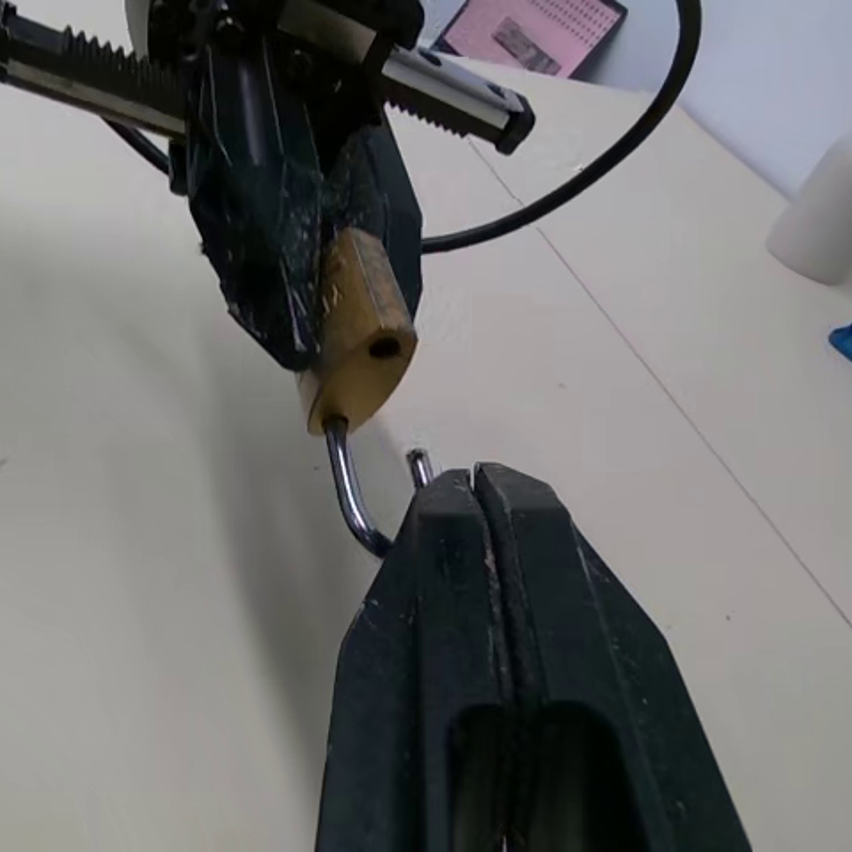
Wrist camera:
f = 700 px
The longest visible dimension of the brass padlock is 1.2 inches.
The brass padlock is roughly 0.6 inches across.
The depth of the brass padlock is 4.0 inches.
